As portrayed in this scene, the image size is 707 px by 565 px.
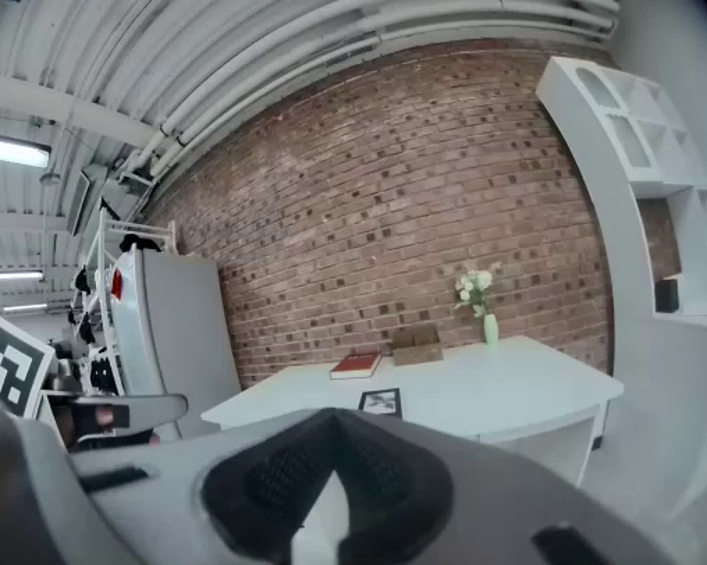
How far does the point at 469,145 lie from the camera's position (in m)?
0.883

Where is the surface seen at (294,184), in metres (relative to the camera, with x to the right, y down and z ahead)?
(-0.328, -0.564, 1.126)

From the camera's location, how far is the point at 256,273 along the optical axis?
1175mm

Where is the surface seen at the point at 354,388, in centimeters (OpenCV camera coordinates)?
(0.5, 35.3, 64.1)

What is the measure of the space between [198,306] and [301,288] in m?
0.611

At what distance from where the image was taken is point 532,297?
30.89 inches

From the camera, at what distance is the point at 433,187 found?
927 millimetres

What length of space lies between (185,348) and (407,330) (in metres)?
1.128

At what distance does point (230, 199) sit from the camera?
1265 millimetres

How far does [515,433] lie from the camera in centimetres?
28.9

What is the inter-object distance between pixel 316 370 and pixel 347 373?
0.802ft

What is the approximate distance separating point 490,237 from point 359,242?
0.598 meters

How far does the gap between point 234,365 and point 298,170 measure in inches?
48.46

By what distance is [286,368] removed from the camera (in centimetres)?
109.6

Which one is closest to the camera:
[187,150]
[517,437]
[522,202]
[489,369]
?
[517,437]

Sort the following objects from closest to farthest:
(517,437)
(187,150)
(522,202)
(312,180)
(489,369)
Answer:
(517,437) → (489,369) → (522,202) → (312,180) → (187,150)

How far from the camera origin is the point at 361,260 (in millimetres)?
1005

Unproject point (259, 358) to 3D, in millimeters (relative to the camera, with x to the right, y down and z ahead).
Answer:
(-574, 457, 1150)

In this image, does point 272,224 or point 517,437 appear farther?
point 272,224

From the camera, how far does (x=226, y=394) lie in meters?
0.995

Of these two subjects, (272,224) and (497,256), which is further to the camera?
(272,224)

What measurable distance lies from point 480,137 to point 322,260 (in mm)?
1018
